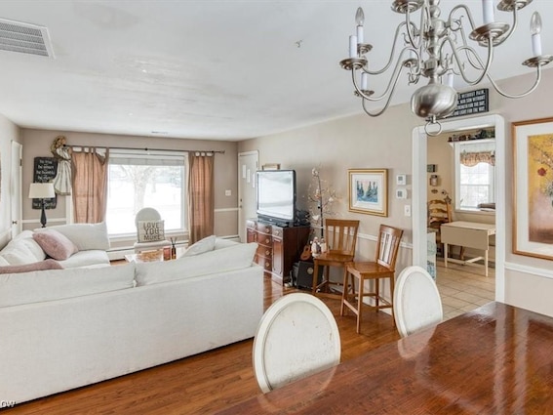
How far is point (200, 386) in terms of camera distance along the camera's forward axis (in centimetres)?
236

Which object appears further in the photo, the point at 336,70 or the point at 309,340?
the point at 336,70

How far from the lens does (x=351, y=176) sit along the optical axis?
420cm

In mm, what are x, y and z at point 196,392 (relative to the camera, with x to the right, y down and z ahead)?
(-563, 1297, 2295)

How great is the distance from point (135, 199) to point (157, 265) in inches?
160

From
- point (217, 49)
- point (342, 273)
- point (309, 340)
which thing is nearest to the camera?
point (309, 340)

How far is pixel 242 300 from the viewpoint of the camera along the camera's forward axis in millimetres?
2964

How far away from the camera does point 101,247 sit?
5042mm

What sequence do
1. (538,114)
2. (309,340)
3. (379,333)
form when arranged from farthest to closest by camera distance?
(379,333)
(538,114)
(309,340)

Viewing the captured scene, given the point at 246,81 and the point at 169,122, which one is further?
the point at 169,122

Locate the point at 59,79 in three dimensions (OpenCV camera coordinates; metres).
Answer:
(-1.78, -1.05, 2.67)

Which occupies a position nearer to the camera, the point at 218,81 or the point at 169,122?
the point at 218,81

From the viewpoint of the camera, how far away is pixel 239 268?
3022mm

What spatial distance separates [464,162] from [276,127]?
340 centimetres

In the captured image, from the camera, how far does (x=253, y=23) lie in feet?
5.72

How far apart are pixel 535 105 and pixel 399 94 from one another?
3.54 feet

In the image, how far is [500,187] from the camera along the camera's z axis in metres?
2.67

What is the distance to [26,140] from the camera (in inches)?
205

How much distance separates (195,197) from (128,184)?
1279 millimetres

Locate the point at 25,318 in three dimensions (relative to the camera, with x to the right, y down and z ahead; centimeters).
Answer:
(-164, 73, 213)

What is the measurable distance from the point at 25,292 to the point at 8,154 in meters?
3.11

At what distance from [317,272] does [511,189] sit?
7.55 feet

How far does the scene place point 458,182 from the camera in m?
5.87
